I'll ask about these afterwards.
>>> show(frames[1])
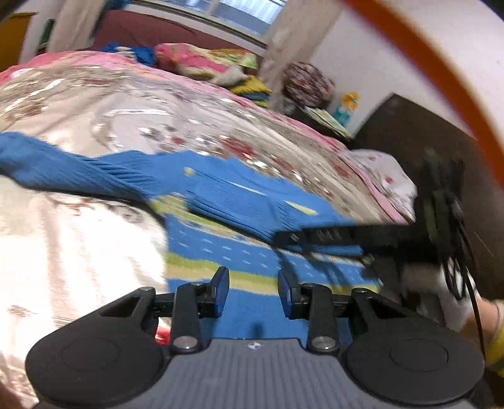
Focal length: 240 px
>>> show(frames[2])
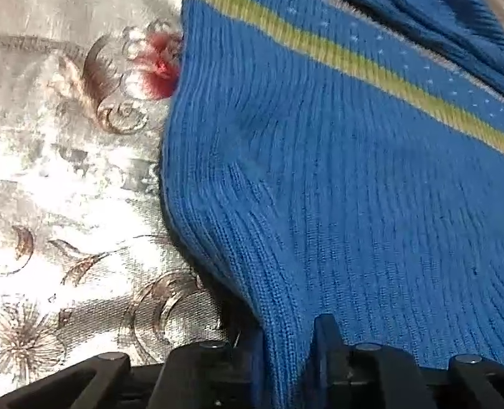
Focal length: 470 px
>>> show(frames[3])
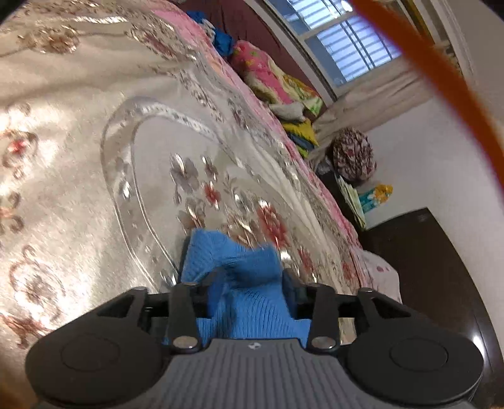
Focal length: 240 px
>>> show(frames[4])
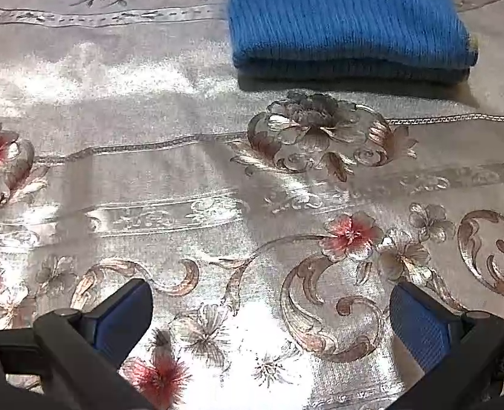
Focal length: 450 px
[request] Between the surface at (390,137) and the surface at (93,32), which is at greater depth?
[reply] surface at (93,32)
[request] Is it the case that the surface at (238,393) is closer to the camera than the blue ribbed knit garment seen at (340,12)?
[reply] Yes
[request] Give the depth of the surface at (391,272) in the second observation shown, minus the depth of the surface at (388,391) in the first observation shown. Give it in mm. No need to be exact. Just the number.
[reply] 156
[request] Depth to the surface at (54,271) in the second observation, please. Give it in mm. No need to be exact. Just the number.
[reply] 139
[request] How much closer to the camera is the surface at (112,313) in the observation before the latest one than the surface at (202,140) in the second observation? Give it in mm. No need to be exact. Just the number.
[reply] 99
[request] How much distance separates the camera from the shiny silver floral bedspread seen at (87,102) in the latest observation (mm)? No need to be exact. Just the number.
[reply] 274
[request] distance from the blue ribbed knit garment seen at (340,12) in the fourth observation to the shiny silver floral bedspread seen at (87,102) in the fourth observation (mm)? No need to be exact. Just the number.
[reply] 177
